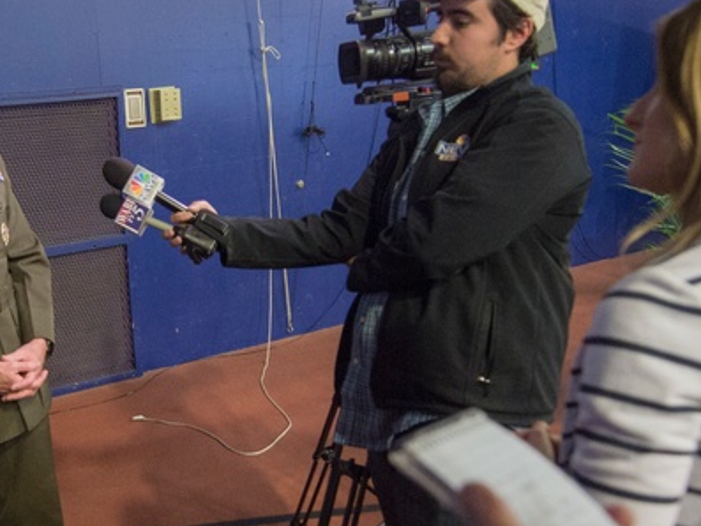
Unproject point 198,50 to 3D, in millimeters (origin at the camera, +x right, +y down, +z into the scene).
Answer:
(-837, -1127, 4258)

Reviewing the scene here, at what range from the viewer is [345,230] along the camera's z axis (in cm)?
208

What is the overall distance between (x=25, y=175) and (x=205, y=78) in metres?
1.16

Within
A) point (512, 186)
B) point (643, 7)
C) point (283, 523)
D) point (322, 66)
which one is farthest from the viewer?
point (643, 7)

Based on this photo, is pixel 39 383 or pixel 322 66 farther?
pixel 322 66

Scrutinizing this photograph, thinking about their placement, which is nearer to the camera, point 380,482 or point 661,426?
point 661,426

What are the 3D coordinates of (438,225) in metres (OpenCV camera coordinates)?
(0.15, -0.06, 1.61)

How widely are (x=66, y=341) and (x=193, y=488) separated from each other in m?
1.30

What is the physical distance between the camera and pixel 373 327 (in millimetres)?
1777

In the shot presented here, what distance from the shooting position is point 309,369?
4.47 metres

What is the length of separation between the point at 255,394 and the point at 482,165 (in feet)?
8.89

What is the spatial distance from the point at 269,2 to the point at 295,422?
2.33m

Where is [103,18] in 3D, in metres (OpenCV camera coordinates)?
(-1.24, -1.21, 3.86)

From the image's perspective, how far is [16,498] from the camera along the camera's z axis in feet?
6.28

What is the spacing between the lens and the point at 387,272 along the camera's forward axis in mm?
1664

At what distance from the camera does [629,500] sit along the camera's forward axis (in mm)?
873

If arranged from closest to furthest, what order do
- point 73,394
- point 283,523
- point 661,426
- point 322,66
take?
1. point 661,426
2. point 283,523
3. point 73,394
4. point 322,66

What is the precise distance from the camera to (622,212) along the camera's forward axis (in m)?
7.16

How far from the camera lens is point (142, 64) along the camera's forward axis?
403cm

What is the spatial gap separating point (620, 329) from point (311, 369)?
3.66 metres

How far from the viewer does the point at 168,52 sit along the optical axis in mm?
4136

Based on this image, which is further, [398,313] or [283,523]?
[283,523]

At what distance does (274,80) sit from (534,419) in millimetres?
3257
